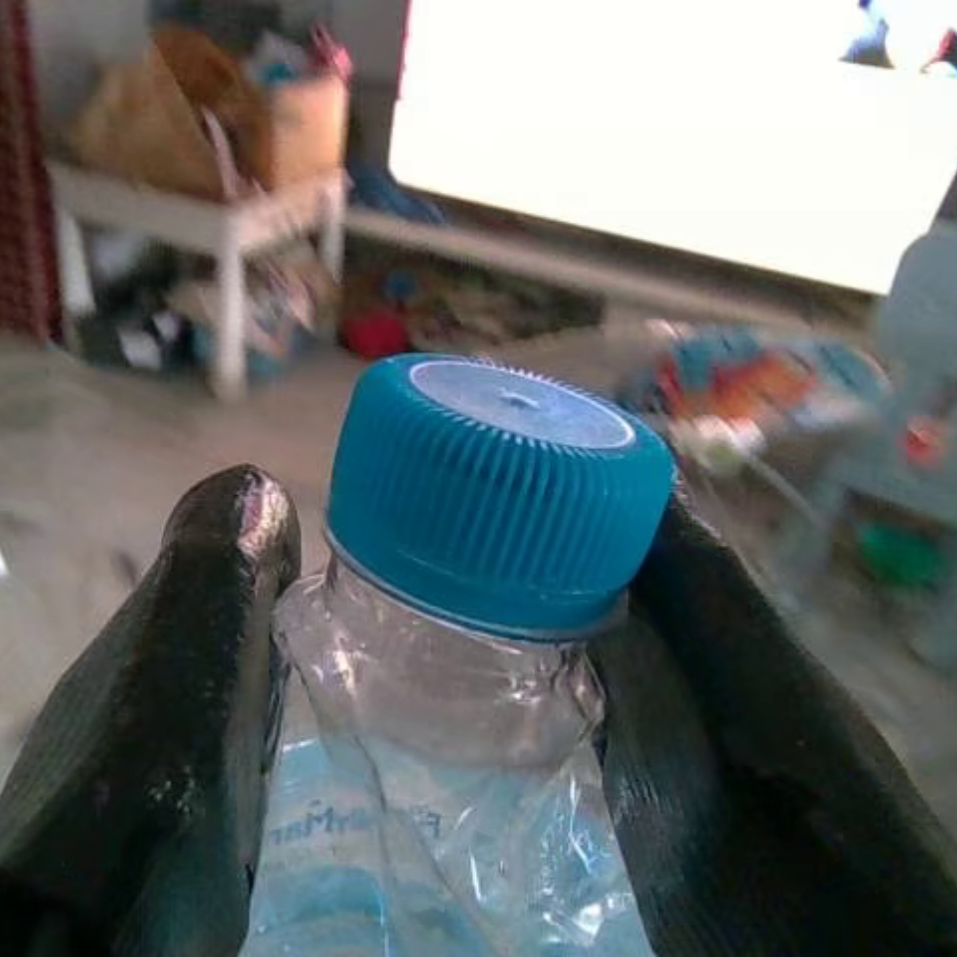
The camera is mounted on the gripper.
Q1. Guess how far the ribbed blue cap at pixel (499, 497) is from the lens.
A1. About 6.3 cm

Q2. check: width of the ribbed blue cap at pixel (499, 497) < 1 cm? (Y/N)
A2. N

